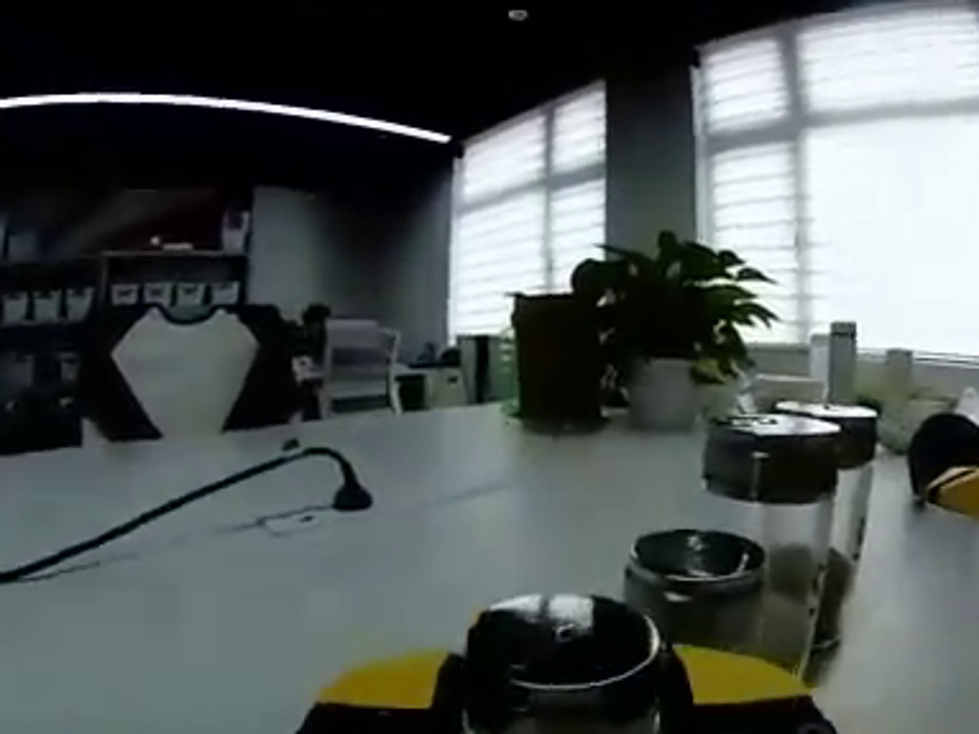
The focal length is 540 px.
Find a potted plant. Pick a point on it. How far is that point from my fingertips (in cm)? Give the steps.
Where the fingertips would meet: at (557, 624), depth ≈ 12.4 cm
Potted plant: at (678, 308), depth ≈ 95.2 cm
Ahead = object depth - fingertip depth = 95.2 - 12.4 = 82.8 cm
Right of the fingertips ≈ 20.3 cm
Down from the fingertips ≈ -24.8 cm
Distance = √(ahead² + right² + down²) = √(82.8² + 20.3² + (-24.8)²) = 88.8 cm
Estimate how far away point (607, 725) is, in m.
0.096
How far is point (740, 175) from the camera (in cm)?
252.3
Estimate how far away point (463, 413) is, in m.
1.177
